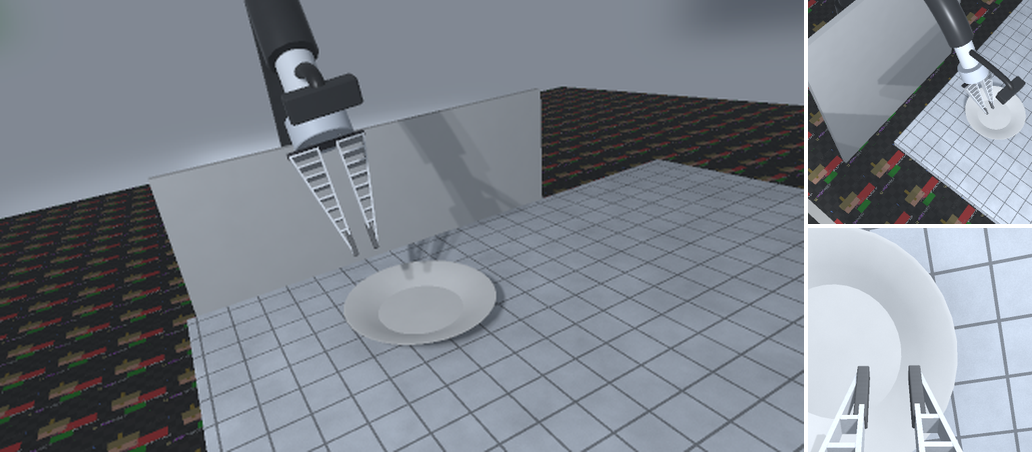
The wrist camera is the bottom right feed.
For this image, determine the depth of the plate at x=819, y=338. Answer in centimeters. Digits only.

24.4

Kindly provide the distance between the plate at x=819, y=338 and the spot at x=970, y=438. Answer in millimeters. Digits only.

131

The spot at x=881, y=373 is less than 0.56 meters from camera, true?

Yes

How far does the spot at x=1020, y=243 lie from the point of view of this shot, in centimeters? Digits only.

23.8

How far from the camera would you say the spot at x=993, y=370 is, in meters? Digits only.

0.247

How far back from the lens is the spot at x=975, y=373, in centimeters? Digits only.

24.8

